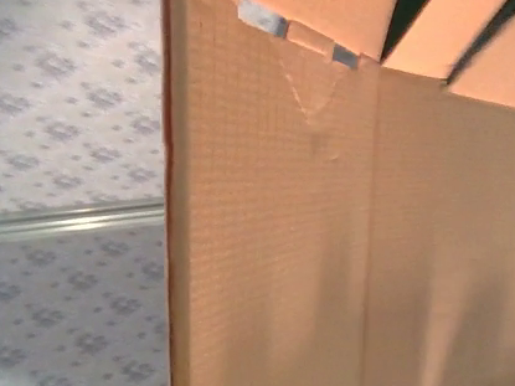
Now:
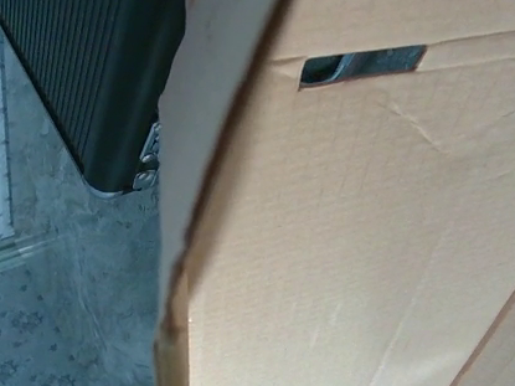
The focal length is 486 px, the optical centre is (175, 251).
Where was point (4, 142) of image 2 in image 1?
hidden
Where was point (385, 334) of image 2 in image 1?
out of view
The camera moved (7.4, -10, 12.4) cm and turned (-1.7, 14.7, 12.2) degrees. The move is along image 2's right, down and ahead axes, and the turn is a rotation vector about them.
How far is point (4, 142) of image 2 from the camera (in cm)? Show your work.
Same point in image 1: hidden, so can't triangulate
Depth by eye ≈ 63.0 cm
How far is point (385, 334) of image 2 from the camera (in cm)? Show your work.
Same point in image 1: out of view, so can't triangulate
Depth by eye ≈ 14.1 cm
